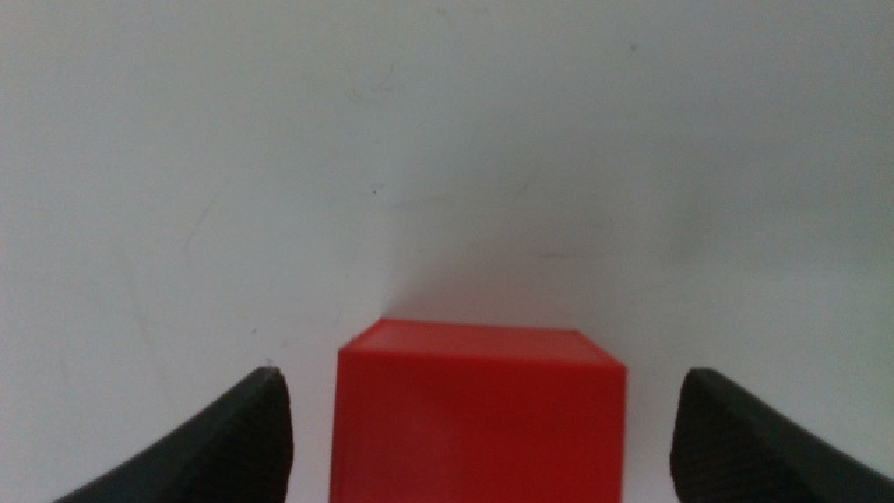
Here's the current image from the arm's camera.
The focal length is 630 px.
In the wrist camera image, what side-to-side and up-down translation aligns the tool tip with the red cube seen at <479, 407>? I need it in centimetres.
0.1 centimetres to the left and 0.8 centimetres up
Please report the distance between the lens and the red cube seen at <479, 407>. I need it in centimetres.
10.8 centimetres
